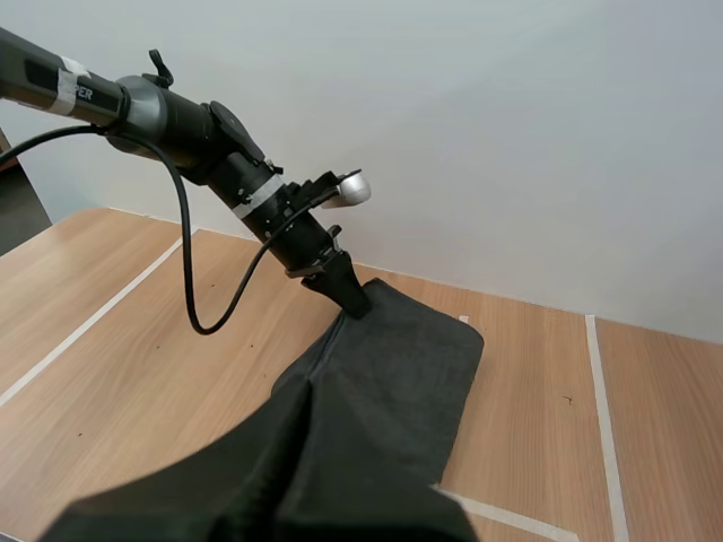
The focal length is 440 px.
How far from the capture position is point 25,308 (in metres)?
0.56

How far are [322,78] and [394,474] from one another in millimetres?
513

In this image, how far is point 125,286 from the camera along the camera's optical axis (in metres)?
0.60

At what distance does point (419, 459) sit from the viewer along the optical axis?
39.9 centimetres

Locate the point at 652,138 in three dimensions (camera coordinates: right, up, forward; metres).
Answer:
(0.292, 0.140, 0.443)

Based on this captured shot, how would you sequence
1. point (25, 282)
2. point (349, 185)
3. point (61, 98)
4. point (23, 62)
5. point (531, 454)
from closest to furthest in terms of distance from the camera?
point (23, 62)
point (61, 98)
point (349, 185)
point (531, 454)
point (25, 282)

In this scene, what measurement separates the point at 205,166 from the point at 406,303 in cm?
26.4

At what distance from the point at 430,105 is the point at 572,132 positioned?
0.504 feet

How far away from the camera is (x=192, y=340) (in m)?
0.53

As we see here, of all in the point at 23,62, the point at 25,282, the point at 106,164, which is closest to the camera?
the point at 23,62

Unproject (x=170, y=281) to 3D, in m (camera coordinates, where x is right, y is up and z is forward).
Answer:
(-0.274, -0.009, 0.609)

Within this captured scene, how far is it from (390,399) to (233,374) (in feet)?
0.59

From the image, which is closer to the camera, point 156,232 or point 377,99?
point 377,99

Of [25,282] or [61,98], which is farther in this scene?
[25,282]

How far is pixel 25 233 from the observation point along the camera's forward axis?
6.173 ft

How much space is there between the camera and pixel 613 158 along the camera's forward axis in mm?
465

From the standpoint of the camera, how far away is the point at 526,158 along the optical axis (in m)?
0.49

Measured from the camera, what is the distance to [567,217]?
0.52m

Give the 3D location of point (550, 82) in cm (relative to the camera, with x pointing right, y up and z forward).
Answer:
(18.7, 19.5, 44.0)

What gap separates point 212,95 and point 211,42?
2.52 inches

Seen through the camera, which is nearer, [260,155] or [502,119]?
[260,155]

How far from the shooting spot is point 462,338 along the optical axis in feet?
1.63

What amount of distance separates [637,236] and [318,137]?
403 mm
